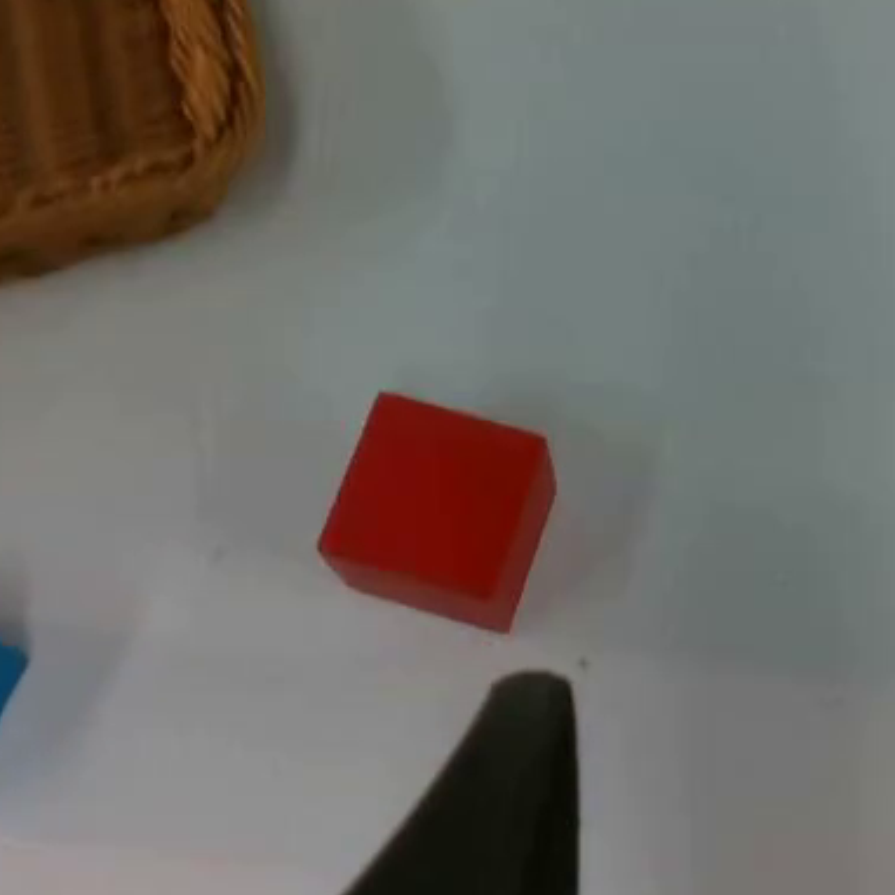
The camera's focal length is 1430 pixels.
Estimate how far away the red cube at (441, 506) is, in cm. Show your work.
Actual span ≈ 5.7 cm
Edges: (409, 604), (472, 415)
Span in the image = √((472 − 409)² + (604 − 415)²) = 199 px
Depth = focal length × actual span ÷ span in the image = 1430 × 5.7 ÷ 199 = 41.0 cm
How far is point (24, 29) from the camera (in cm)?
48.6
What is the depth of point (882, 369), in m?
0.45
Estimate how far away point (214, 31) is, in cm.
42.2
